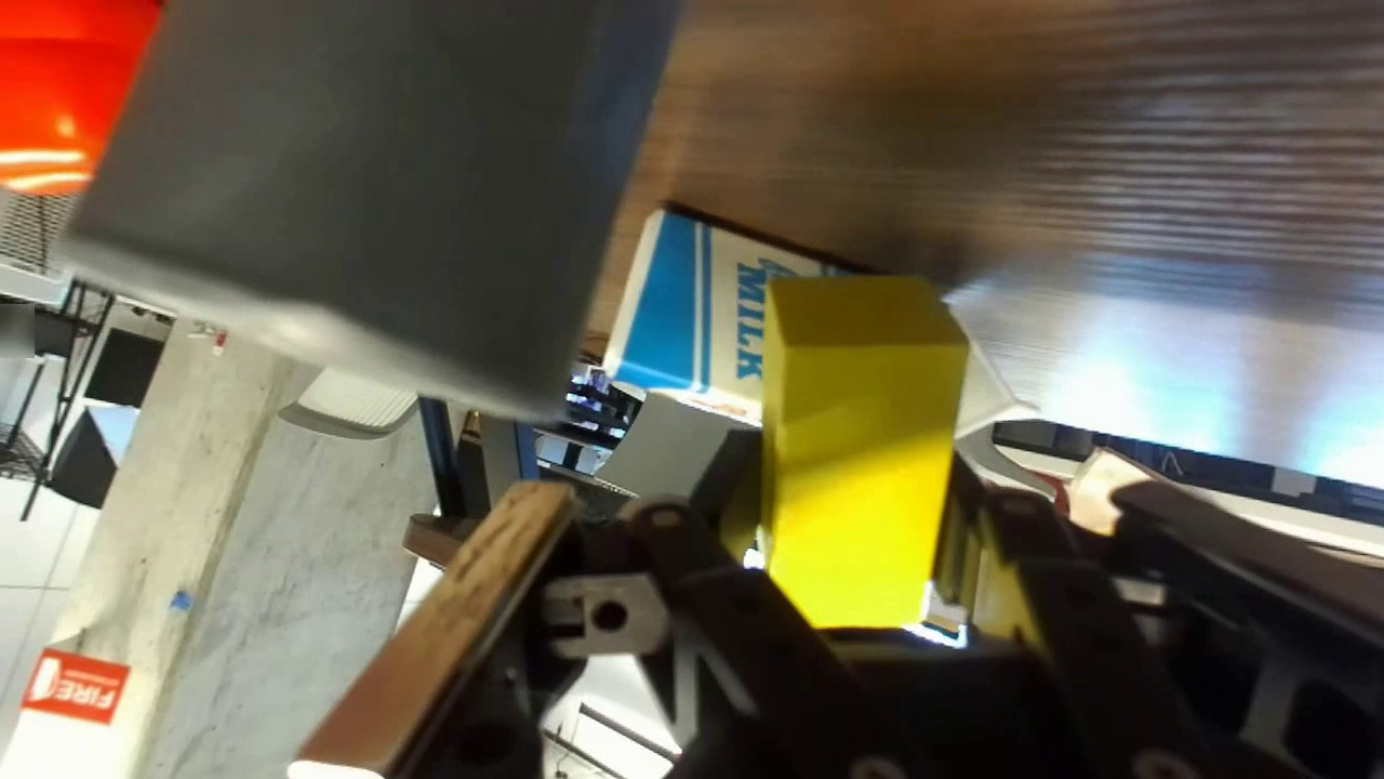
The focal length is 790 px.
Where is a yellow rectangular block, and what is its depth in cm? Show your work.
Pixel: (866, 453)
Edges: (863, 628), (866, 277)
Size in pixels = sqrt((866 - 863)^2 + (628 - 277)^2) = 351 px
Actual size: about 6.8 cm
Distance from the camera = focal length * actual size / size in pixels = 790 * 6.8 / 351 = 15.3 cm
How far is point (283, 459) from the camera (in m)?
3.193
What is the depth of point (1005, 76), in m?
0.105
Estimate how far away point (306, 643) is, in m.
3.234
